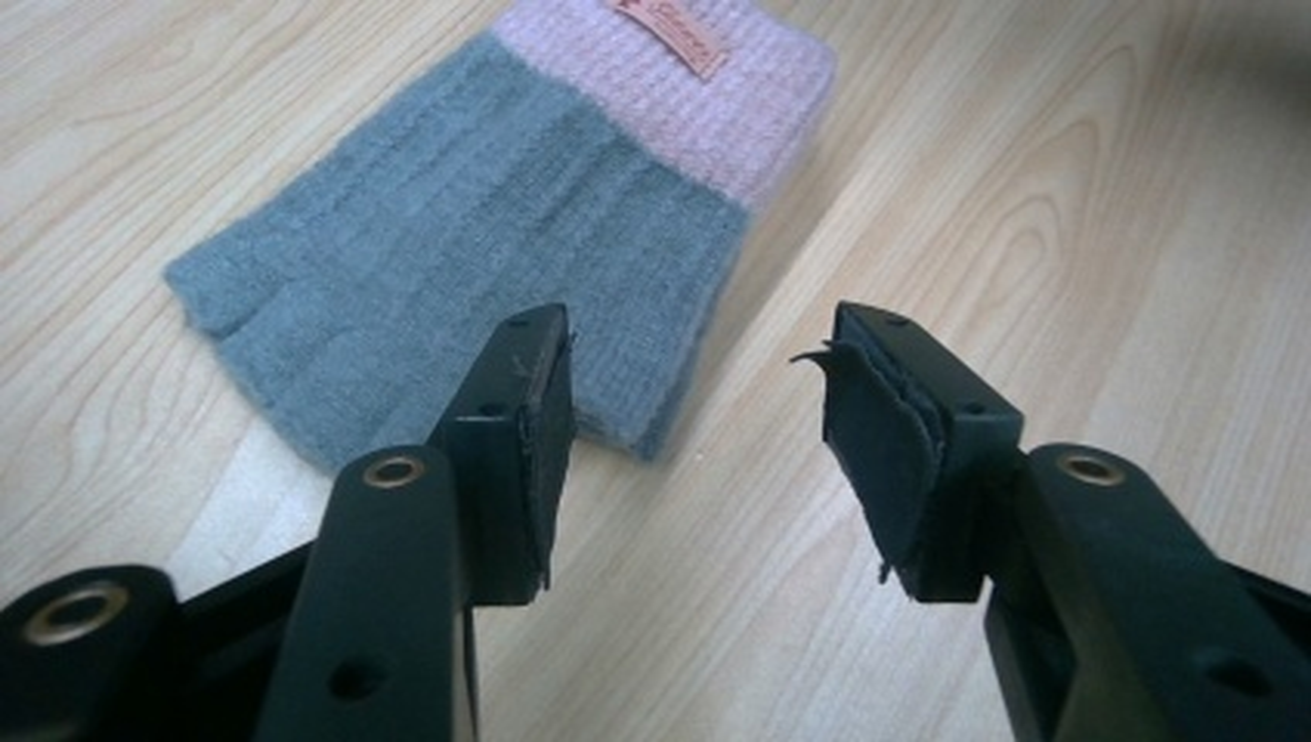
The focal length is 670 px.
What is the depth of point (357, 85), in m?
0.199
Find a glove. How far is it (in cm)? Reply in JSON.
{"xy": [496, 233], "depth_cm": 16.2}
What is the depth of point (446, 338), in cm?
16.1
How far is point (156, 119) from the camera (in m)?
0.190
